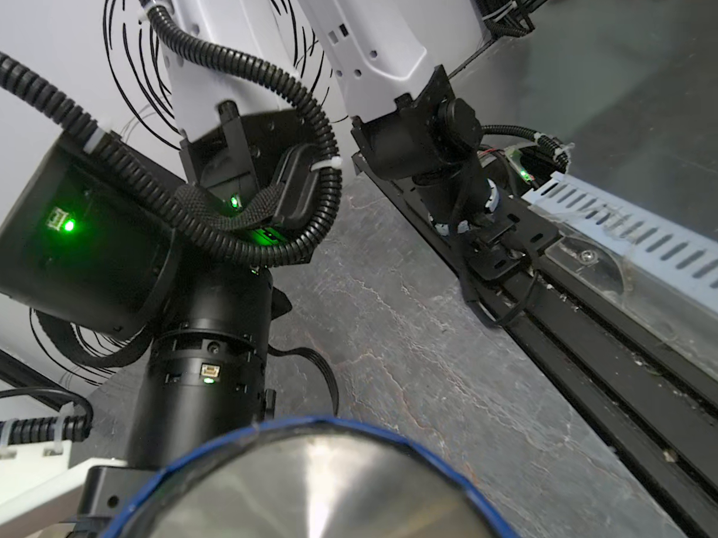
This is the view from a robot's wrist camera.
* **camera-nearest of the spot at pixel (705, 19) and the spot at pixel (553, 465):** the spot at pixel (553, 465)
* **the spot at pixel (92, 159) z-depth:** 0.13 m
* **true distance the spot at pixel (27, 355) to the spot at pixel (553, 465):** 0.87 m
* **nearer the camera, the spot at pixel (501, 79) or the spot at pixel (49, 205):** the spot at pixel (49, 205)
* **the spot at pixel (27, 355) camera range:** 0.68 m
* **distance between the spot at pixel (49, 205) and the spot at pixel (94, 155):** 0.02 m
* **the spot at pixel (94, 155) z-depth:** 0.13 m
